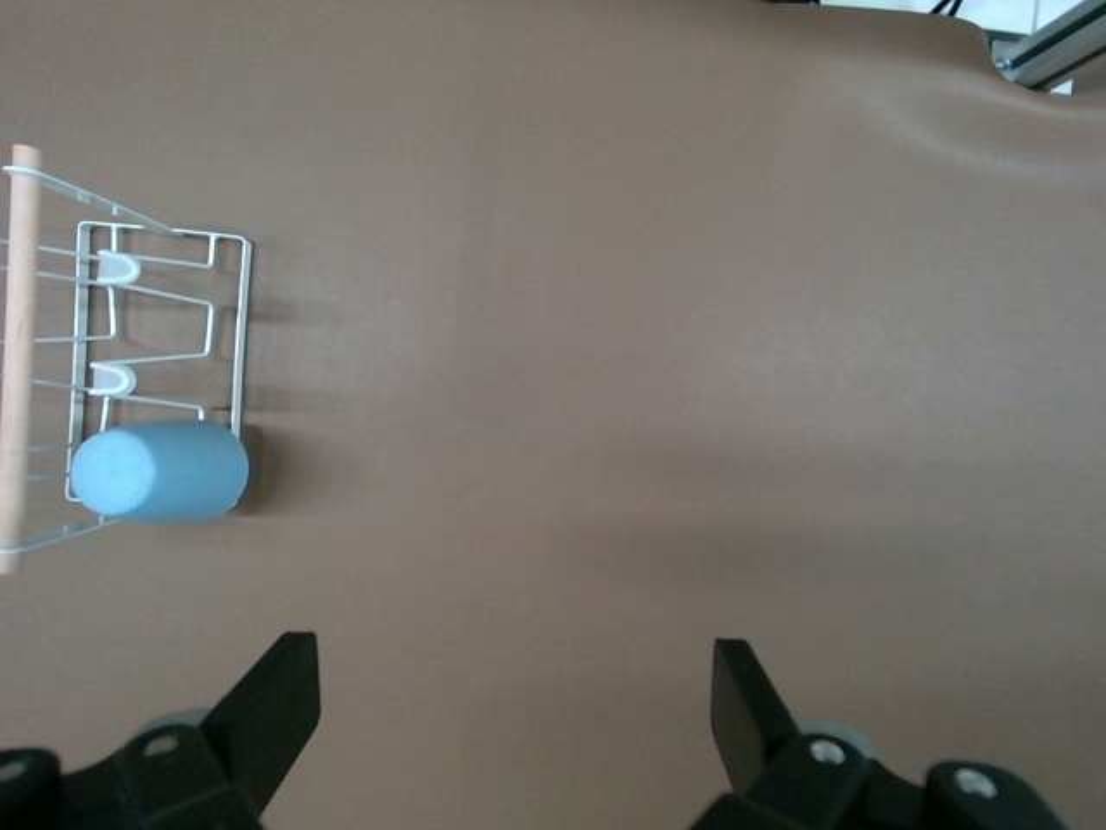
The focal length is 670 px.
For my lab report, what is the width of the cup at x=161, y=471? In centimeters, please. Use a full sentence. The real-world width of the cup at x=161, y=471 is close to 6.5 cm.
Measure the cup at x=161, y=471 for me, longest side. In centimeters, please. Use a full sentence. The overall length of the cup at x=161, y=471 works out to 11.5 cm.
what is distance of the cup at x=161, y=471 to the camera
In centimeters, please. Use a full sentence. Measured from the camera, the cup at x=161, y=471 is 41.5 cm away.
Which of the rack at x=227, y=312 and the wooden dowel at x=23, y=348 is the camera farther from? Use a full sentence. Out of the rack at x=227, y=312 and the wooden dowel at x=23, y=348, the one further from the camera is the rack.
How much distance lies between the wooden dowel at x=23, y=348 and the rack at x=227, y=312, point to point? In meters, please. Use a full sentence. The estimated distance from the rack at x=227, y=312 to the wooden dowel at x=23, y=348 is 0.178 m.
